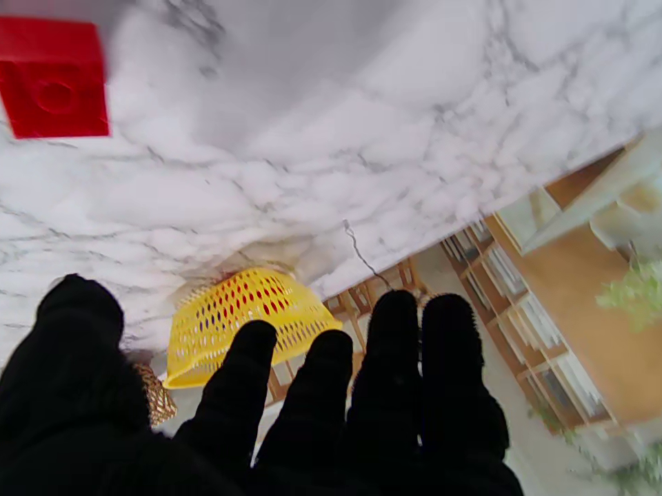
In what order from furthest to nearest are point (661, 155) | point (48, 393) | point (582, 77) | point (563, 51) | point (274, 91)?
point (661, 155), point (582, 77), point (563, 51), point (274, 91), point (48, 393)

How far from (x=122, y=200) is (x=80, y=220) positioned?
27mm

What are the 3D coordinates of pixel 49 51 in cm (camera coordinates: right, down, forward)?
(-8.3, -5.8, 10.2)

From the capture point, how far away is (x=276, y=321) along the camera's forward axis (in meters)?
0.294

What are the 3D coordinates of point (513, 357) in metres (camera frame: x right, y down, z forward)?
(0.363, 0.222, 0.803)

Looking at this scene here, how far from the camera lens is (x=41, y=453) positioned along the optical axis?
45mm

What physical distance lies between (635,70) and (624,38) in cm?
6.4

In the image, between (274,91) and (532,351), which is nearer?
(274,91)

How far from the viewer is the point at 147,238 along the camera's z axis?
9.34 inches

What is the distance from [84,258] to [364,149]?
19.7 centimetres

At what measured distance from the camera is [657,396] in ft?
2.318

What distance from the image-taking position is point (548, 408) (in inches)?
29.67

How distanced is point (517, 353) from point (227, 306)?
27.15 inches

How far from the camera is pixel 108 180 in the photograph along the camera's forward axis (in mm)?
180

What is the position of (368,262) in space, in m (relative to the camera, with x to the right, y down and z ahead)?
(0.044, 0.019, 0.478)

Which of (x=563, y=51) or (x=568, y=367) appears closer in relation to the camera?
(x=563, y=51)

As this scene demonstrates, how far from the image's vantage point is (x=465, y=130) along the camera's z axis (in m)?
0.291

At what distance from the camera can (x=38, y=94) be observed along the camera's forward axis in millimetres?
110

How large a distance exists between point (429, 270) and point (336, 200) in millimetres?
624

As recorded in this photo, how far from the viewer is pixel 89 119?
4.90 inches

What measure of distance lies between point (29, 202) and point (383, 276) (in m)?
0.768

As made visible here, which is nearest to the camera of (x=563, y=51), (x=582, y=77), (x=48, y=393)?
(x=48, y=393)

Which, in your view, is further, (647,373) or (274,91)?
(647,373)
